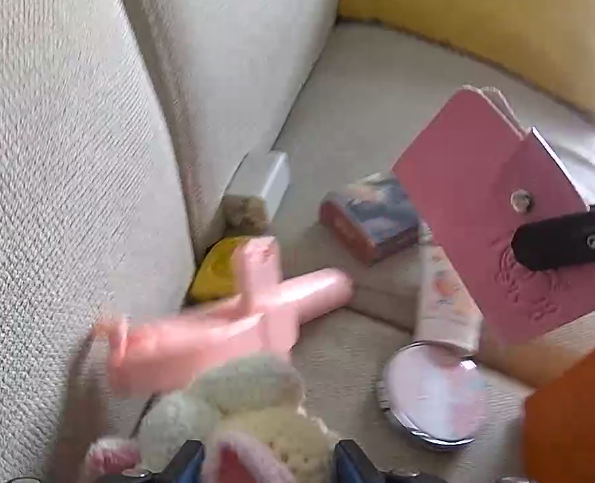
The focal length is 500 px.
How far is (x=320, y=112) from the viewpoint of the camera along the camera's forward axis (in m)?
0.477

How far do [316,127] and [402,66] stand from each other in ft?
0.594

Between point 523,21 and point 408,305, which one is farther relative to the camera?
point 523,21

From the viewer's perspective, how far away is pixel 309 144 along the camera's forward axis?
1.451 feet

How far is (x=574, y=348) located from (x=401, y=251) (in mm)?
157

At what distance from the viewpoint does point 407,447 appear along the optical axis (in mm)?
271

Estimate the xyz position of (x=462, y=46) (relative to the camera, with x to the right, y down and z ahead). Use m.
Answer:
(0.226, -0.278, 0.631)

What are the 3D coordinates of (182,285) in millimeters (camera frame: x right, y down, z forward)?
(-73, 27, 311)

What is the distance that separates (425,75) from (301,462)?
53.2 cm

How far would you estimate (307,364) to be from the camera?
0.310 m

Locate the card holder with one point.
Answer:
(493, 219)

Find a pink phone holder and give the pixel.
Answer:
(217, 320)

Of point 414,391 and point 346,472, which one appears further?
point 414,391

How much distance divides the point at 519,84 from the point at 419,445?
0.542 meters

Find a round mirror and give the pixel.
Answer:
(436,401)

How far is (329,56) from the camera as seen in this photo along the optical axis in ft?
1.851

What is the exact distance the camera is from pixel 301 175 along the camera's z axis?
0.414 metres

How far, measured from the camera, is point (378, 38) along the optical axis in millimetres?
612

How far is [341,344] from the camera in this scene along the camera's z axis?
321 millimetres

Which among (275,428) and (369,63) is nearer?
(275,428)
